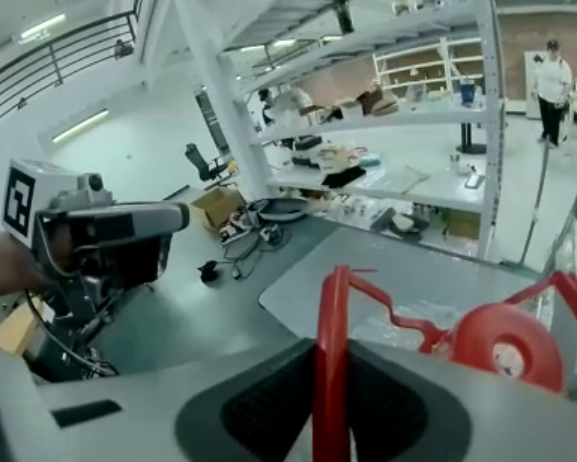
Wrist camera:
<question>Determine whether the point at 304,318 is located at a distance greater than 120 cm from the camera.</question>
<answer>no</answer>
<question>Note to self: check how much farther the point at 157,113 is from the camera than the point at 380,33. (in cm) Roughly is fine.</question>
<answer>417 cm</answer>
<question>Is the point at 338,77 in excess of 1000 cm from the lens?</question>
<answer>no</answer>
